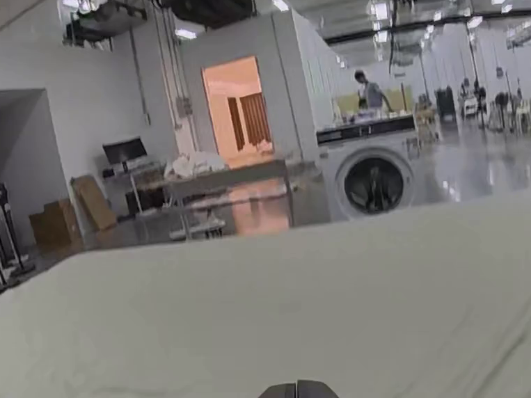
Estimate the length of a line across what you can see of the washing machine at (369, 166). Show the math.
Actual size ≈ 53.3 cm
Edge pixels: (322, 171), (412, 163)
Size in the image = √((412 - 322)² + (171 - 163)²) = 90 px
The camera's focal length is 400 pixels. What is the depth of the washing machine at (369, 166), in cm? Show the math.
Distance from the camera = focal length × actual size / size in the image = 400 × 53.3 / 90 = 236.9 cm
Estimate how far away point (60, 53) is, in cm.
523.3
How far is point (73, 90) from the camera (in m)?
5.493
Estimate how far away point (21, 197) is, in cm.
549.6
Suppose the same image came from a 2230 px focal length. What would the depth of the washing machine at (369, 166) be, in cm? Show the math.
Distance from the camera = focal length × actual size / size in the image = 2230 × 53.3 / 90 = 1320.7 cm
